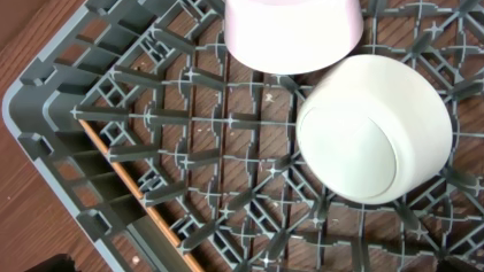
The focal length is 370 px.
how far away is the white bowl at (374, 123) from the camera in this shot
0.248 m.
Distance from camera: which is greater, the pink bowl at (294, 15) or the dish rack at (255, 262)?
The dish rack.
Could you tell me the width of the white bowl at (374, 123)?
0.108 m.
